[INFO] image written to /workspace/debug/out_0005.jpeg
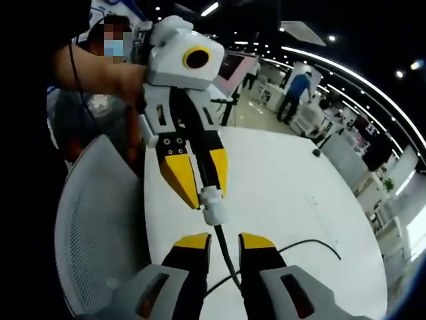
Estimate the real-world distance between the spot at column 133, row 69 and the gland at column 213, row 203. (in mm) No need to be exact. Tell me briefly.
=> About 189 millimetres.
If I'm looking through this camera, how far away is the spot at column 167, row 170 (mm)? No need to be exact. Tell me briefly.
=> 109 millimetres, roughly.
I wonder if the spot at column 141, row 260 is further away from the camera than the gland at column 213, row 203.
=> yes
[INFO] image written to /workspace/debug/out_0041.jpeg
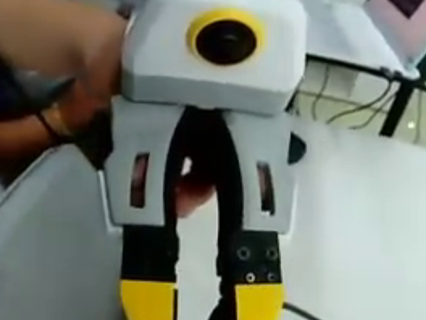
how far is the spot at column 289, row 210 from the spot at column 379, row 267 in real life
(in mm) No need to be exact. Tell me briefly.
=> Straight line: 333 millimetres.
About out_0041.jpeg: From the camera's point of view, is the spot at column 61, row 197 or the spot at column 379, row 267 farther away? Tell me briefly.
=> The spot at column 379, row 267 lies farther out.
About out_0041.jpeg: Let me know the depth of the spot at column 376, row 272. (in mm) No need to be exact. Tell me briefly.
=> It's 389 millimetres away.
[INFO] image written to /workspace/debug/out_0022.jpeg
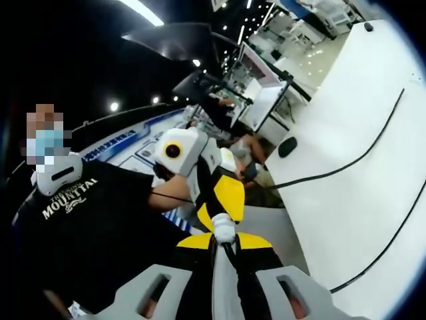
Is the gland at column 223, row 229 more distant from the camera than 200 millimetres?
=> no
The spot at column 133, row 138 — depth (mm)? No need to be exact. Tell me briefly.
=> Estimated at 2191 millimetres.
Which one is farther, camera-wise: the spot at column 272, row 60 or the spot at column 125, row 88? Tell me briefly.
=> It's the spot at column 272, row 60.
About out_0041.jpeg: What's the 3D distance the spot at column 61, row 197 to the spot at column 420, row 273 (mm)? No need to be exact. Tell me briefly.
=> Just about 453 millimetres.
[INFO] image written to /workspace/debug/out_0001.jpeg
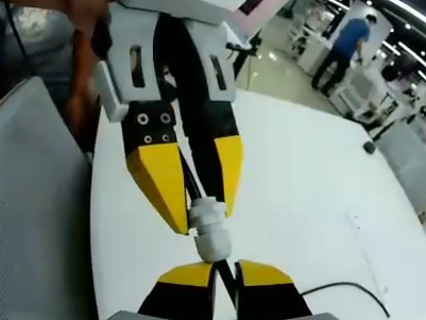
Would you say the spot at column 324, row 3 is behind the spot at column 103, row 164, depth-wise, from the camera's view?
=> yes
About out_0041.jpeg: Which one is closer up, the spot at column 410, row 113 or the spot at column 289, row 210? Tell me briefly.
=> The spot at column 289, row 210.
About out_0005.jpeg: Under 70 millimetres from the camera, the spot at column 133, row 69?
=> no
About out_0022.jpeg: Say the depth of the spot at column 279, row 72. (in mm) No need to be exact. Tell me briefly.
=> 513 millimetres from the camera.
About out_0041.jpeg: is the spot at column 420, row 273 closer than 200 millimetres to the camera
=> no
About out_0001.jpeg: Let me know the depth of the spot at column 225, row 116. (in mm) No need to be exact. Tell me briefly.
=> Somewhere near 138 millimetres.
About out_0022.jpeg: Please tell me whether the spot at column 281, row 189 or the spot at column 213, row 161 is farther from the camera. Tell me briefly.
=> The spot at column 281, row 189 is the farther one.
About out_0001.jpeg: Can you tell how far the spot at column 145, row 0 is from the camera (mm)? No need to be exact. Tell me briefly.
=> Depth: 95 millimetres.
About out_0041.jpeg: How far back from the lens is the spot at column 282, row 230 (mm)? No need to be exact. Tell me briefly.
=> Close to 137 millimetres.
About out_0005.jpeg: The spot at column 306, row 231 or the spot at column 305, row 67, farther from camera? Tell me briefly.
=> Farther: the spot at column 305, row 67
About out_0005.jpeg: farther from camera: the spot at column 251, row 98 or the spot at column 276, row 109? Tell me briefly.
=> Farther: the spot at column 251, row 98
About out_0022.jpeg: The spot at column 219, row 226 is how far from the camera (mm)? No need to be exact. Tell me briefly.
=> It's about 113 millimetres away.
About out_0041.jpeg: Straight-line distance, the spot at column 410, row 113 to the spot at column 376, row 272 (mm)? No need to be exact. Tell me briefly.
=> 2132 millimetres or so.
